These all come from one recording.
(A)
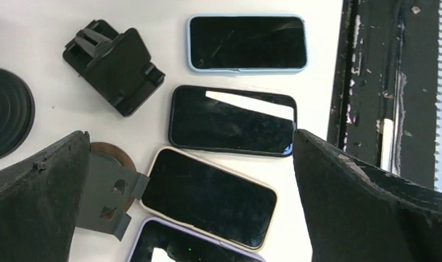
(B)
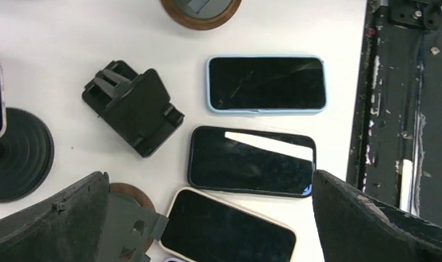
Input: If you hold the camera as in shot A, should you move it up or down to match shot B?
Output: up
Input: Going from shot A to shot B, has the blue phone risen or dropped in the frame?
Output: dropped
